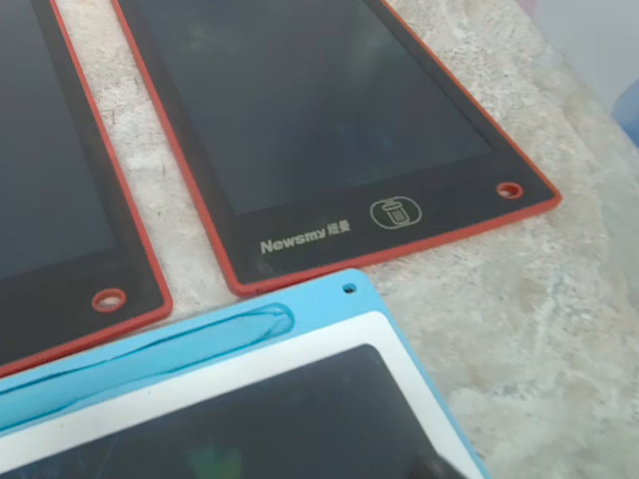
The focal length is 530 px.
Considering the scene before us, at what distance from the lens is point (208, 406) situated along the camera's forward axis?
0.16m

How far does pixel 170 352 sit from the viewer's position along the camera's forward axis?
0.17m

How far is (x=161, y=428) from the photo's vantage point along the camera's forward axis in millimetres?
153

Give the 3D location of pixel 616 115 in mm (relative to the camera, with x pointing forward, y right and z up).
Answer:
(374, 166, 72)

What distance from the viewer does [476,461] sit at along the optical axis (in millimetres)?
182

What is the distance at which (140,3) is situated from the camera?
25.2cm

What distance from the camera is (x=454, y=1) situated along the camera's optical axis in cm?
33.5

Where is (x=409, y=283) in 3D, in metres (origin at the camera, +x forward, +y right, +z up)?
(0.213, 0.029, -0.014)

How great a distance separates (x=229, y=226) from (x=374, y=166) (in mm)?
71

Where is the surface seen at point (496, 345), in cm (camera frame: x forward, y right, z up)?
(21.1, 5.6, -3.2)

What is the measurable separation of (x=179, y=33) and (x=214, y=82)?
0.04 m

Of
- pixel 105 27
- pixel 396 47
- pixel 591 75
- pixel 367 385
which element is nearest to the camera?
pixel 367 385

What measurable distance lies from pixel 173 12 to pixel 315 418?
7.53 inches

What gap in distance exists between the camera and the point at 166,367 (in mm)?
162

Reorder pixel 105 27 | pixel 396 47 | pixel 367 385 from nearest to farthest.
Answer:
1. pixel 367 385
2. pixel 105 27
3. pixel 396 47

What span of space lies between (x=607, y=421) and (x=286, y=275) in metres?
0.11

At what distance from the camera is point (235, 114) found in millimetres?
228

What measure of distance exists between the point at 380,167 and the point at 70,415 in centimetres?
15.1

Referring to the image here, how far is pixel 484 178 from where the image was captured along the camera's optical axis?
0.824 ft

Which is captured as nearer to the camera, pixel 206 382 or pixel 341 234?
pixel 206 382

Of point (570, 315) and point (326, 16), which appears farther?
point (326, 16)

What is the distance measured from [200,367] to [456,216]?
12.0 cm

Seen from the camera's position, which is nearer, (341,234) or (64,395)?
(64,395)
